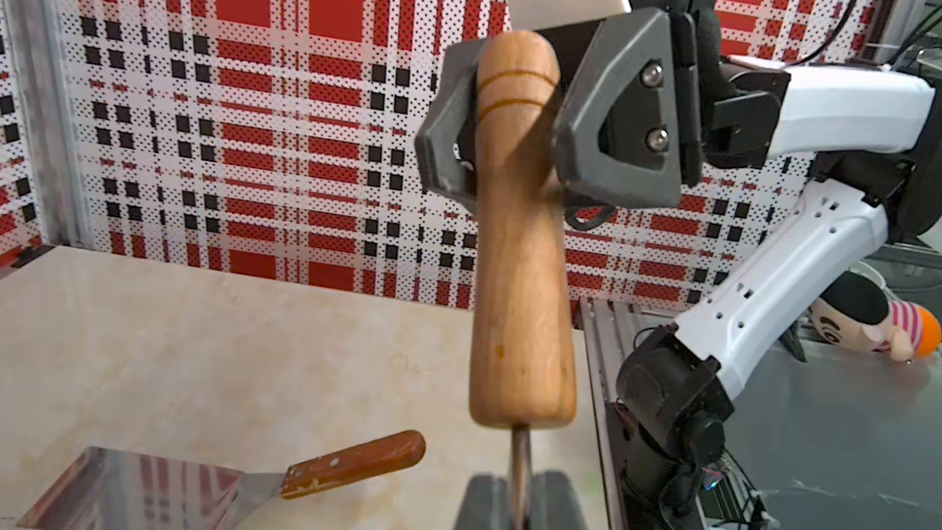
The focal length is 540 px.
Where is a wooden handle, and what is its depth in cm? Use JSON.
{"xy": [522, 334], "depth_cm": 13.5}
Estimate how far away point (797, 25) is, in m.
0.679
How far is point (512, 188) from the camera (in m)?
0.156
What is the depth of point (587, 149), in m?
0.136
